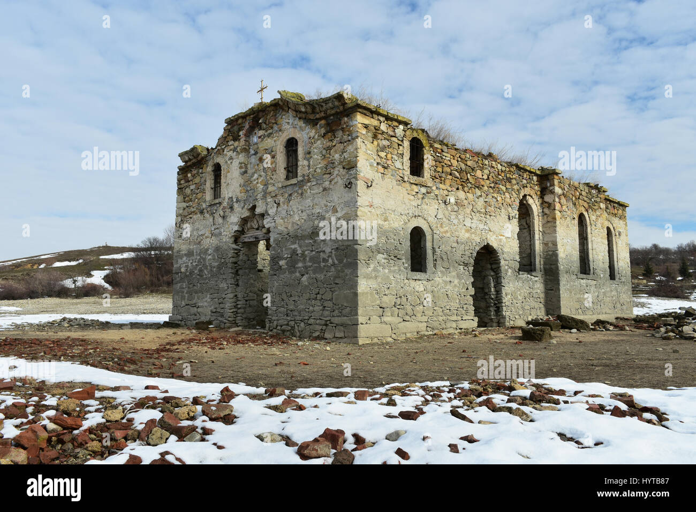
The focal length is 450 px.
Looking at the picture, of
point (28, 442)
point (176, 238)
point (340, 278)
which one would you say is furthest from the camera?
point (176, 238)

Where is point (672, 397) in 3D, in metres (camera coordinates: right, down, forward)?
(3.31, 1.44, 4.60)

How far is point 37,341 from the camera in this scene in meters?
10.0

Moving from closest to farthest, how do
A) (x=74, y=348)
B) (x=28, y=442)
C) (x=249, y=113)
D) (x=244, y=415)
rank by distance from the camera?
(x=28, y=442), (x=244, y=415), (x=74, y=348), (x=249, y=113)

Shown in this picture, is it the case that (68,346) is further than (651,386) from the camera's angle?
Yes

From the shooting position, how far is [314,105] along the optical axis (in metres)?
11.8

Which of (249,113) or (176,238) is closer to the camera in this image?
(249,113)

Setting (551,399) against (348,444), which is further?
(551,399)

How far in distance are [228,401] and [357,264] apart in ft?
21.4

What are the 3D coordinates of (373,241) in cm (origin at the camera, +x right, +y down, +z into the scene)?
(62, -36, 1105)

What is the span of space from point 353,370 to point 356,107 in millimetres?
6738

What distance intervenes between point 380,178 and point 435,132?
3.70 m

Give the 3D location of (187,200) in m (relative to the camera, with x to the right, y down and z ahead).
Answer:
(-5.87, -2.02, 16.45)

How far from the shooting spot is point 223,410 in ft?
13.0

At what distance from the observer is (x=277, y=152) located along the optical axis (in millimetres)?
12969

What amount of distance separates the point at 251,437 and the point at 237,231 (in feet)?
37.4

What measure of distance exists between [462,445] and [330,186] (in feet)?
29.2

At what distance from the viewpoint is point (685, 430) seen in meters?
3.54

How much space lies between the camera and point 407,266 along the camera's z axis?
11.8m

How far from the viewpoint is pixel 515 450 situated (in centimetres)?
309

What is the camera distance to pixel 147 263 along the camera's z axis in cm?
4200

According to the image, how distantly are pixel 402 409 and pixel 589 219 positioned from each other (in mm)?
17718

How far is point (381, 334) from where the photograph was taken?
10.9m
